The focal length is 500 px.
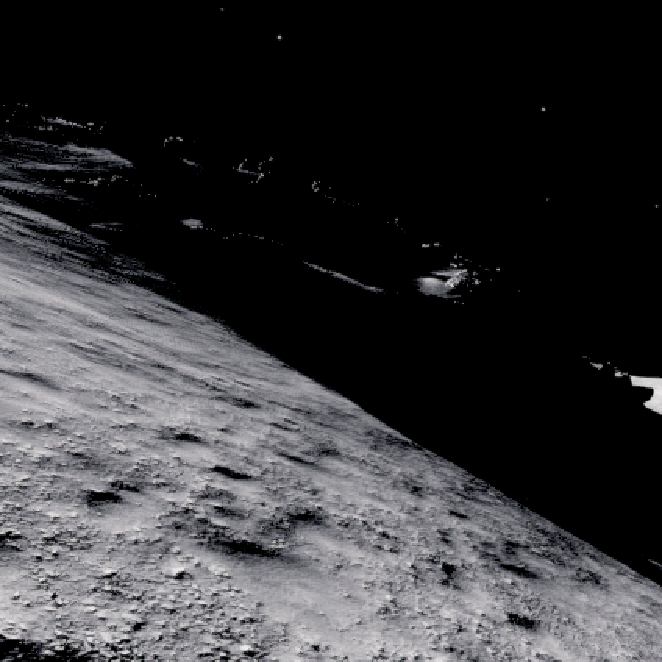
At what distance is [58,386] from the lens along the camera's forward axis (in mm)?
6457

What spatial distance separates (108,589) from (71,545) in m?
0.50

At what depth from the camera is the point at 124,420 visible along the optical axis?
6.36 metres

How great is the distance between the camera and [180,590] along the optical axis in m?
3.39

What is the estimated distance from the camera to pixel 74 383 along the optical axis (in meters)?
6.90

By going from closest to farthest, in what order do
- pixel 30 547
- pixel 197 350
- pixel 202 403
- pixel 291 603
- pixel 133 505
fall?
pixel 30 547, pixel 291 603, pixel 133 505, pixel 202 403, pixel 197 350

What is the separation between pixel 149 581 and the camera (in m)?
3.32

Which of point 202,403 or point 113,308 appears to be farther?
point 113,308

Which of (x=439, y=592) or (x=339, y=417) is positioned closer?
(x=439, y=592)

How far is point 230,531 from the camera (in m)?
4.69

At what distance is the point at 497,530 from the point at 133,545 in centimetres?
897

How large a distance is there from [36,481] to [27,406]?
1.75 metres

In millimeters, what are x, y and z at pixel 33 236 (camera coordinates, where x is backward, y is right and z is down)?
(-18907, -11445, -3517)

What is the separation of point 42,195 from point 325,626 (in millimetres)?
28040

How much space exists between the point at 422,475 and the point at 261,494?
725 centimetres

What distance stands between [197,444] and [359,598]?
3295mm

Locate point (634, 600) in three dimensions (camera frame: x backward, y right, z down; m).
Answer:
(-10.21, 6.24, 5.62)

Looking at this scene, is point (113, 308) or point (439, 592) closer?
point (439, 592)

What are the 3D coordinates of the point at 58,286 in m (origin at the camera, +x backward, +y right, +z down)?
(-13.87, -7.76, -1.19)

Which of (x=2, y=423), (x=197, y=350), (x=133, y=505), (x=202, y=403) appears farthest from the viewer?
(x=197, y=350)

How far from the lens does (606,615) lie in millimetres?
8164

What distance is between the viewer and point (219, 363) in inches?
554

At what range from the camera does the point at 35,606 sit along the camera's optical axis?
2585 millimetres
